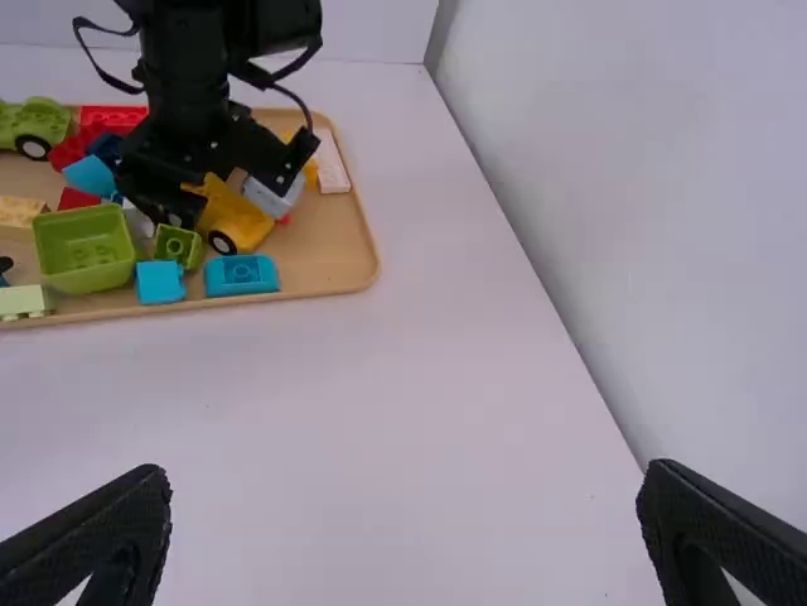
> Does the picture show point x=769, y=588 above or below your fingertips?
In the picture, point x=769, y=588 is below the fingertips.
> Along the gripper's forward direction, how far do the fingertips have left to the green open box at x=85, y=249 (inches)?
That'd be 12.5 inches.
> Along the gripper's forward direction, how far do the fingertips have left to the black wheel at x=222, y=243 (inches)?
That'd be 14.1 inches.
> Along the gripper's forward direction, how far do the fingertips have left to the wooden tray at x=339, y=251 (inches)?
That'd be 15.8 inches.
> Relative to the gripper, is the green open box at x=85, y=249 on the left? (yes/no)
yes
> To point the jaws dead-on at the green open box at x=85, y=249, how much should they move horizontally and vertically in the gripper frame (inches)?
Shift 10.6 inches left and 2.4 inches down.
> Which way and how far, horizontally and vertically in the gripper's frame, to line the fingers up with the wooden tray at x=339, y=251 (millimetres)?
Aligning the claw with the wooden tray at x=339, y=251 in the gripper's frame takes 68 millimetres left and 93 millimetres down.
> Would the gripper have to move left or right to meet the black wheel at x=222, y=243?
Left, that's it.
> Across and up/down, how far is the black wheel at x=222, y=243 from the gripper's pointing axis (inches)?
Move the gripper 6.6 inches left and 2.7 inches down.
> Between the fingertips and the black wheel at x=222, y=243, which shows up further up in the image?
In the image, the black wheel at x=222, y=243 appears further up.
